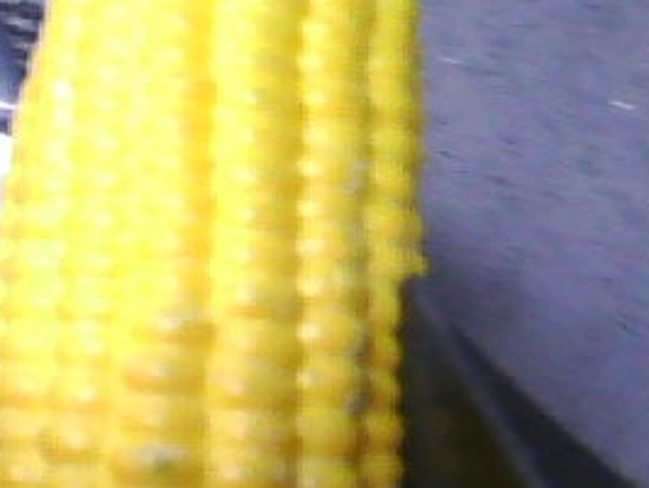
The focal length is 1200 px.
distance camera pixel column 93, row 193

10.0 cm

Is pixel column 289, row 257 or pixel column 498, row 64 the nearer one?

pixel column 289, row 257

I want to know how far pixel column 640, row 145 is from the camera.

38.0 cm

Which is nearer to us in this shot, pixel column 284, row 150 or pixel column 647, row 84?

pixel column 284, row 150

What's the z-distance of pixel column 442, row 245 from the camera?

36.1 cm

